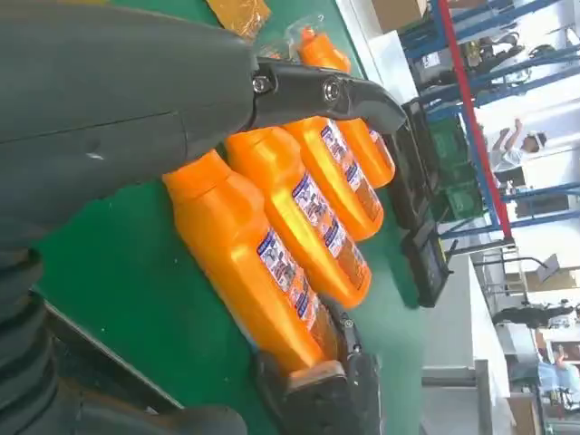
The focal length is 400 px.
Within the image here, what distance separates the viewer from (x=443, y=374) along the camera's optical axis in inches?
53.95

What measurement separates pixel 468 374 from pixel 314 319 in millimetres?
1223

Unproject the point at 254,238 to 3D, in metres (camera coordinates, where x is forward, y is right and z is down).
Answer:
(0.321, -0.028, 0.017)

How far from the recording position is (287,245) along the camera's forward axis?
16.12 inches

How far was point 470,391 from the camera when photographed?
1.339 metres

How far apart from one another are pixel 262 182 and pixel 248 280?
0.105 meters

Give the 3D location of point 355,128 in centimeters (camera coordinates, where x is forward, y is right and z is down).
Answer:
(58.5, 9.9, -13.4)

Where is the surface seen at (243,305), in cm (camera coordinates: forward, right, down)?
(33.4, -3.9, 7.5)

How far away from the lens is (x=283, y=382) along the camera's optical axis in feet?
1.162

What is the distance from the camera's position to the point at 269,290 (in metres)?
0.331

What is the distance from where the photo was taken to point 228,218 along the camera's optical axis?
308mm

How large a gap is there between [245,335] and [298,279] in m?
0.079

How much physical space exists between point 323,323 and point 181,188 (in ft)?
0.631

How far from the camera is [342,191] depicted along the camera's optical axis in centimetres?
51.2

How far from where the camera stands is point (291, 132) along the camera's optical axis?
0.473 m

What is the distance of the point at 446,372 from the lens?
4.477ft
